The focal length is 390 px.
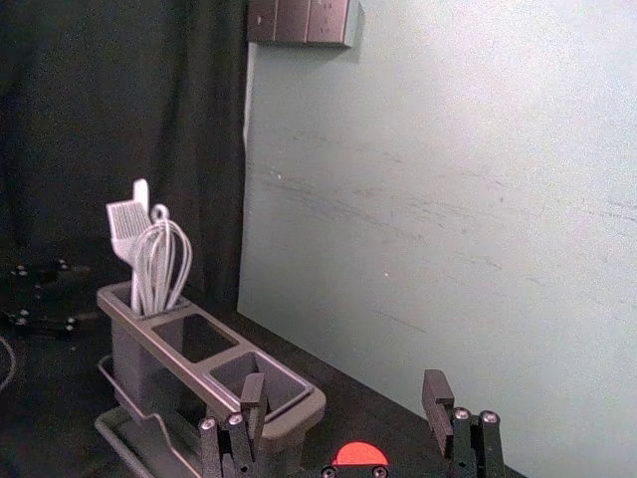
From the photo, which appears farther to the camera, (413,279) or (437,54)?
(413,279)

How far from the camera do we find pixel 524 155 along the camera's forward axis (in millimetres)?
644

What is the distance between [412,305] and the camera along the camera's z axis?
81.6 cm

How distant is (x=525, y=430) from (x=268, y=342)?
1.710 ft

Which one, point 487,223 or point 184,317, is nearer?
point 184,317

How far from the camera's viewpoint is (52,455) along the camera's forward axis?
0.37m

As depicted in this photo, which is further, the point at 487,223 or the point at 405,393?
the point at 405,393

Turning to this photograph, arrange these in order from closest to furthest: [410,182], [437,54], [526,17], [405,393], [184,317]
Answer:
[184,317]
[526,17]
[437,54]
[410,182]
[405,393]

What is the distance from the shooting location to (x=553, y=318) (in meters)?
0.67

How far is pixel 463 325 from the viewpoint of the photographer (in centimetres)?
76.1

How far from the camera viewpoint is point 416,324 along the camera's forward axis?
820 millimetres

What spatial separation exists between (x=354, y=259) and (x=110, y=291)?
0.58 m

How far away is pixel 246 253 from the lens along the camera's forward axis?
42.63 inches

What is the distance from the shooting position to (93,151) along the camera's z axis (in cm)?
81.8

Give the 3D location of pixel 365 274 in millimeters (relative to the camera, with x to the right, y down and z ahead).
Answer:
(106, 76, 869)

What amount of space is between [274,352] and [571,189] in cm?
53.0

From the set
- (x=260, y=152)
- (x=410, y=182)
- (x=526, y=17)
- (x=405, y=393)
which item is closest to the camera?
(x=526, y=17)

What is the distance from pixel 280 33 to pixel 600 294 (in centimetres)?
78.0

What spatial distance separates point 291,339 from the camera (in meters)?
1.05

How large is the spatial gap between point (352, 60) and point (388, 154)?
0.672 ft

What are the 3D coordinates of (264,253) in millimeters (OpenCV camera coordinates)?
(-142, 36, 1043)

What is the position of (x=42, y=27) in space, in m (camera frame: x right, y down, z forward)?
(-0.491, -0.379, 0.693)

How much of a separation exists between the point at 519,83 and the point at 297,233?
21.89 inches
